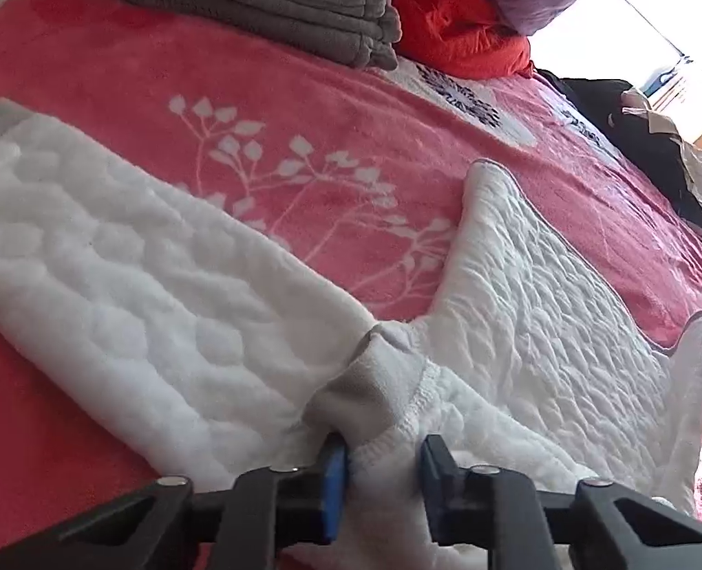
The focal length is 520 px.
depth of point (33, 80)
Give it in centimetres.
Somewhere near 22.0 centimetres.

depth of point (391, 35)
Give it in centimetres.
Somewhere near 42.0 centimetres.

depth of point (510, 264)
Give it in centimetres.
Somewhere near 30.0 centimetres.

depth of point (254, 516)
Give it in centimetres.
Somewhere near 7.8 centimetres.

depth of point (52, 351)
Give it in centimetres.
Somewhere near 14.0 centimetres.

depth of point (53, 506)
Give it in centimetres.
Somewhere near 12.1 centimetres.

